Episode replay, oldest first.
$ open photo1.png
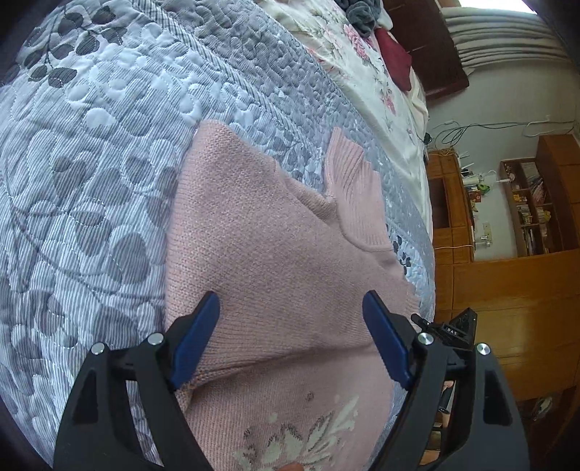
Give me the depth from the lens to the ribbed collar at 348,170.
Its depth is about 12.1 inches.
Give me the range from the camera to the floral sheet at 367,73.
I'd say 19.0 inches.
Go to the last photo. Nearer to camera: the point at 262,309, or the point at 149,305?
I'd say the point at 149,305.
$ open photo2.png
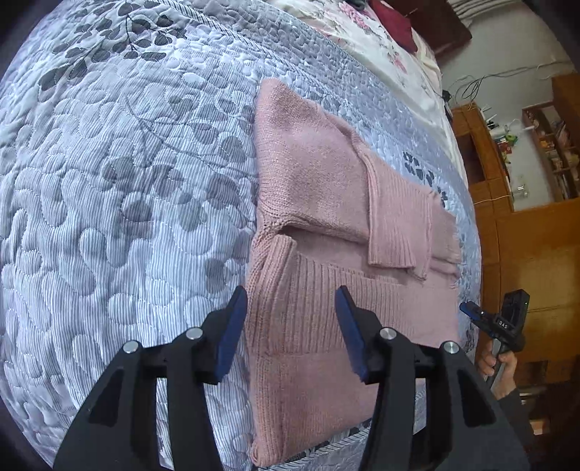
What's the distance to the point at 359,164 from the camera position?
10.0 inches.
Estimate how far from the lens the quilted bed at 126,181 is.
Its depth is about 4.3 inches.
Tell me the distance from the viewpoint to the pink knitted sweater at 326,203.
Roughly 8.0 inches from the viewpoint.
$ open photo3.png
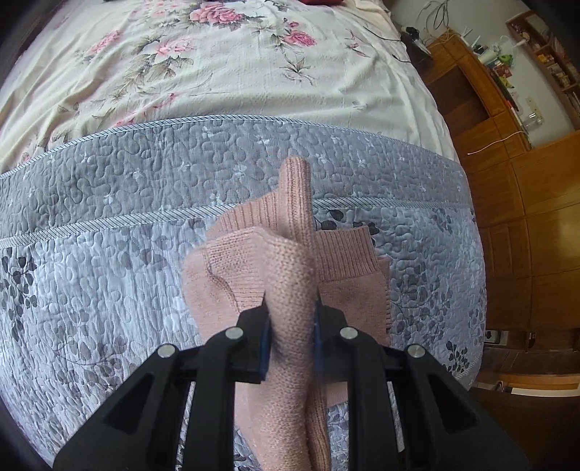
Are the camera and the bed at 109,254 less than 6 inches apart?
no
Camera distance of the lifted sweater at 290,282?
Roughly 3.9 inches from the viewpoint.
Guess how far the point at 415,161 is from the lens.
Depth: 17.5 inches.
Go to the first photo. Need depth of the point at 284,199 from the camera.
Depth: 7.3 inches.
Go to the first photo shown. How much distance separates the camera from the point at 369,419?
10.6 inches.
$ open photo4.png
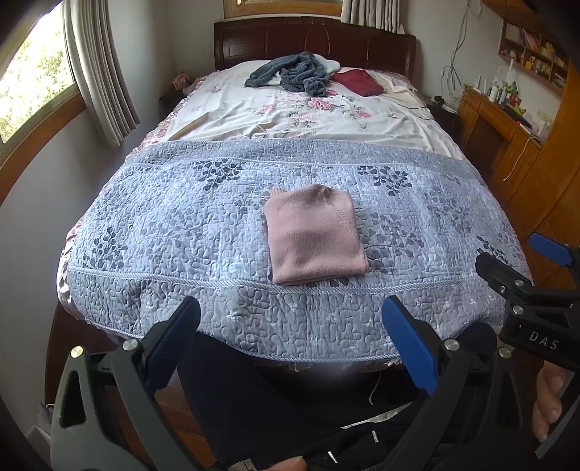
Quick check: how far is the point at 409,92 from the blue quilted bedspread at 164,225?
About 68.3 inches.
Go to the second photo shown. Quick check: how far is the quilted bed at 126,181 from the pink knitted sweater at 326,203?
About 6.5 inches, straight-line.
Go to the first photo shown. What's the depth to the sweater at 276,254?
6.5 inches, roughly.
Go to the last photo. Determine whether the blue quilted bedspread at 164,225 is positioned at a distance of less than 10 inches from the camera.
no
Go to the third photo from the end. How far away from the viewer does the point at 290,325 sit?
I'd say 6.2 inches.
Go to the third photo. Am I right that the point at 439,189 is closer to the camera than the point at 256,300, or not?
no
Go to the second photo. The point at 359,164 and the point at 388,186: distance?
Approximately 2.1 inches.
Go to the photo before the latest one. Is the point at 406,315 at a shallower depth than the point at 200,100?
no
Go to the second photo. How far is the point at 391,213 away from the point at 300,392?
I get 9.1 inches.
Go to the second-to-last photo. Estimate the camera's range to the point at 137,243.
Estimated at 10.3 inches.
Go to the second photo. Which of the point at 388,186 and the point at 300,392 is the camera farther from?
I think the point at 388,186.
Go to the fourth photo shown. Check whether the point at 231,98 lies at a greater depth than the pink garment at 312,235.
yes
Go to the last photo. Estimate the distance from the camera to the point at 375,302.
About 18.3 inches from the camera.
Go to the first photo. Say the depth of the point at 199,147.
It's roughly 5.3 inches from the lens.
